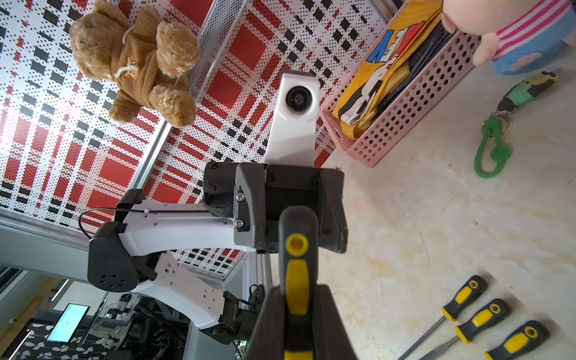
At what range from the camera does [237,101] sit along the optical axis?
1.930ft

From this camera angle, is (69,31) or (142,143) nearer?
(69,31)

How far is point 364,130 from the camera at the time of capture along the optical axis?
45.8 cm

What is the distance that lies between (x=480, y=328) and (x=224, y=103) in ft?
2.049

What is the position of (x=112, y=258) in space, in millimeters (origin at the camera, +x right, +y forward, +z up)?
(-242, 307, -101)

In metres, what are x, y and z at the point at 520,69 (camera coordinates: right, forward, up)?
(0.331, 0.294, 0.146)

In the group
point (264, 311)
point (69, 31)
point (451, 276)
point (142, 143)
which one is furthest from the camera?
point (142, 143)

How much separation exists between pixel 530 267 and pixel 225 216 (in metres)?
0.361

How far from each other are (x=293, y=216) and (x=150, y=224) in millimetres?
298

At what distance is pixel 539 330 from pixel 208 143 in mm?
675

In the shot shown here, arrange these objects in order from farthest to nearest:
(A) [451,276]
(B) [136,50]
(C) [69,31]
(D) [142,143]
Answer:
1. (D) [142,143]
2. (C) [69,31]
3. (B) [136,50]
4. (A) [451,276]

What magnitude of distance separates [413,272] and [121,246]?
0.421 metres

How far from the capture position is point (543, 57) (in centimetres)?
27.8

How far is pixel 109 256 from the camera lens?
0.305 meters

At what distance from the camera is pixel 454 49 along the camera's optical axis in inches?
14.15

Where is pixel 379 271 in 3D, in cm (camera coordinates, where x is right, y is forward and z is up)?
(15.8, 36.5, -14.6)

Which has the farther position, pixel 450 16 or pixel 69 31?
pixel 69 31

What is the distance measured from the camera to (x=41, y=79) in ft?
1.644

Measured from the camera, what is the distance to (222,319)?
1.559 ft

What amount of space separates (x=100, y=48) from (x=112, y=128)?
0.218 metres

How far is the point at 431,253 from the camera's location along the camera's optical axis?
311 mm

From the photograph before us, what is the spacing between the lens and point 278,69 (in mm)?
572

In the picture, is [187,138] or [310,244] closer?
[310,244]
